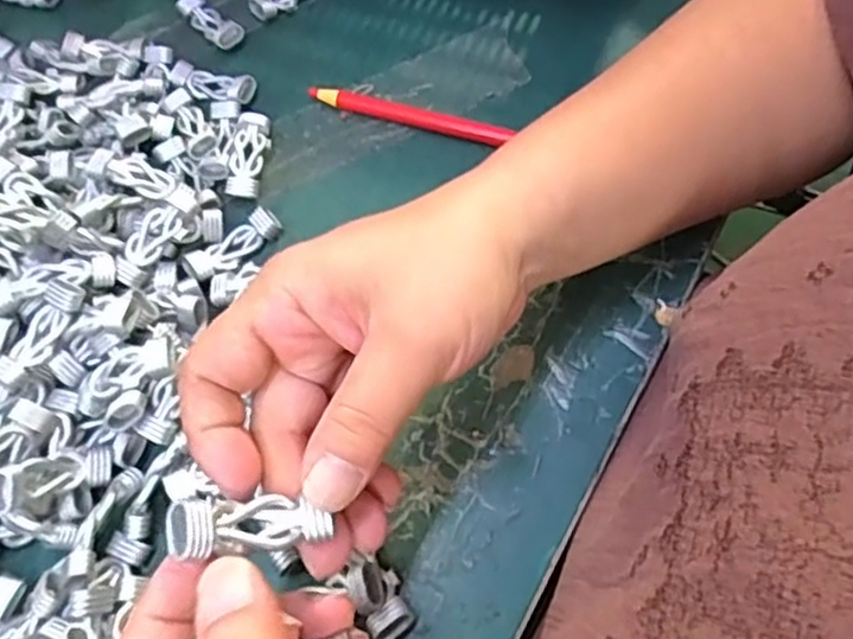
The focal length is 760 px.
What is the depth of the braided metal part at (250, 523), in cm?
20.4
